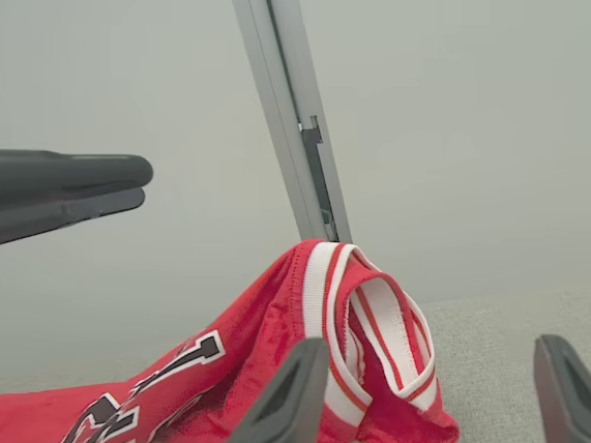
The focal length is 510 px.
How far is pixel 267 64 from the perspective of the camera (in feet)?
2.179

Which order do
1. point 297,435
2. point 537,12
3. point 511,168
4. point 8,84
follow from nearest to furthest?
point 297,435
point 537,12
point 511,168
point 8,84

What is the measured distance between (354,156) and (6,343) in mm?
577

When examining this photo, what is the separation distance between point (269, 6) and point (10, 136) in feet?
1.151

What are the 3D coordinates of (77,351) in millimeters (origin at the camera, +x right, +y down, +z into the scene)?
(-315, 195, 824)

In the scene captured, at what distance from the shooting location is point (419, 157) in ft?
2.187

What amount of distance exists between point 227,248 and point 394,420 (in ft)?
1.740

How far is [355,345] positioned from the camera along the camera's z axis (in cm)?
22.4

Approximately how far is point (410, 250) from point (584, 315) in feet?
1.228

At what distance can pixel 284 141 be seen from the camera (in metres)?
0.689

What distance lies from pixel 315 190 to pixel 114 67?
0.868 ft

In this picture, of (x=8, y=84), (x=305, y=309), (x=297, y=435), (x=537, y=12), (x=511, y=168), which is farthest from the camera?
(x=8, y=84)

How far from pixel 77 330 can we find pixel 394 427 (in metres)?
0.685

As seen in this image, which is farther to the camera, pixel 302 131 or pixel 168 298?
pixel 168 298

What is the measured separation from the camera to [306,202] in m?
0.710

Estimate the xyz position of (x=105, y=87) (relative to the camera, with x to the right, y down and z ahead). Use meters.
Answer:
(-0.215, -0.152, 0.700)

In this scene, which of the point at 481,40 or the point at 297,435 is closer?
the point at 297,435

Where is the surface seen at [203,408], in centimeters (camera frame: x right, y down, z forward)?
(-4.2, 8.6, 24.1)

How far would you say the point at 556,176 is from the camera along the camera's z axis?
0.637 m

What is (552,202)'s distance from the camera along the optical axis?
648mm

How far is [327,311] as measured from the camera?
22.1cm

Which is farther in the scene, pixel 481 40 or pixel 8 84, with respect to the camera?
pixel 8 84

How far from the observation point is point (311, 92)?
67.1 cm
